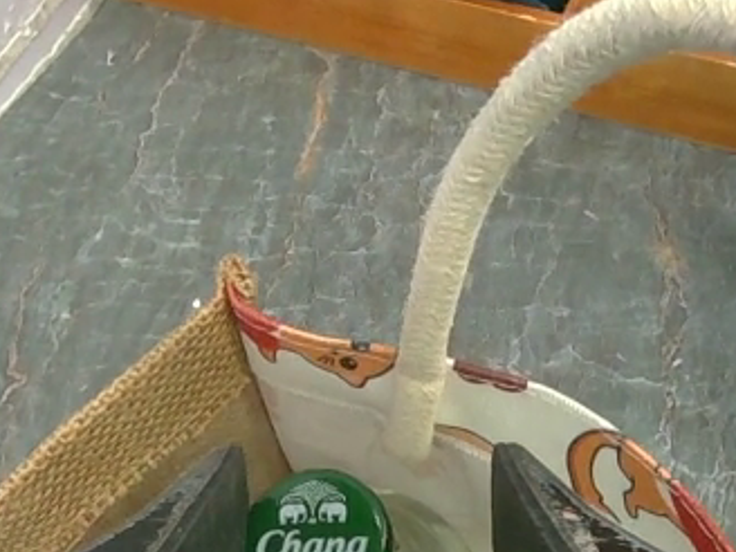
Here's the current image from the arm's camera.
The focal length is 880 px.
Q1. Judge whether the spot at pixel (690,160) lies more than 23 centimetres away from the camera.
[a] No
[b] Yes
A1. [b] Yes

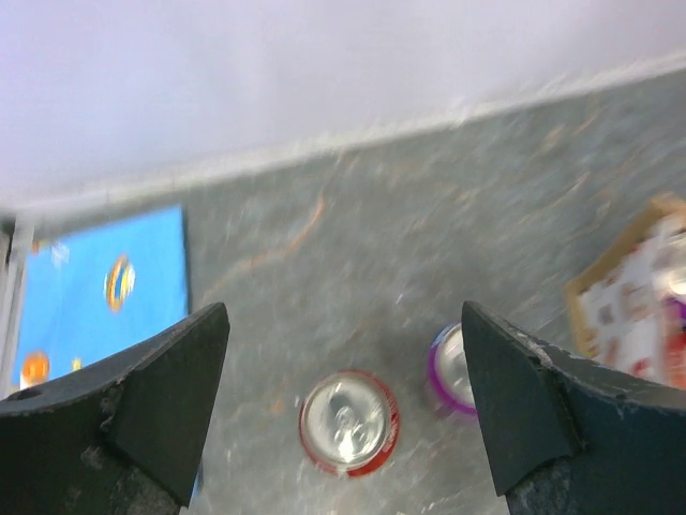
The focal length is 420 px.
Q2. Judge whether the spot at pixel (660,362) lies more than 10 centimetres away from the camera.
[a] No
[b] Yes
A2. [b] Yes

